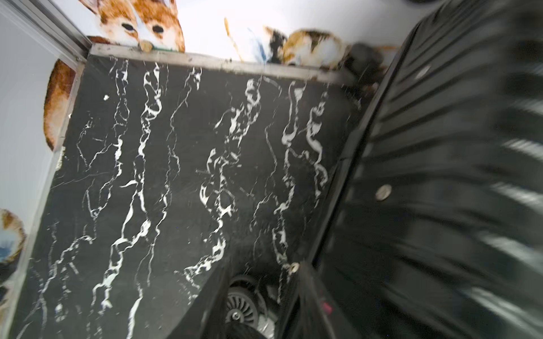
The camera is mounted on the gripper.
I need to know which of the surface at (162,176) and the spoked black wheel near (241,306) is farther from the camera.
the surface at (162,176)
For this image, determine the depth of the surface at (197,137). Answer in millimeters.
287 millimeters
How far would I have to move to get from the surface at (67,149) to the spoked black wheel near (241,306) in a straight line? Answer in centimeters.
31.9 centimeters
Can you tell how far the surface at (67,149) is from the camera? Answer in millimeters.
274 millimeters
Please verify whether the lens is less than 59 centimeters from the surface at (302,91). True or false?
true
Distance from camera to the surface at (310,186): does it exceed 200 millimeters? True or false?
true
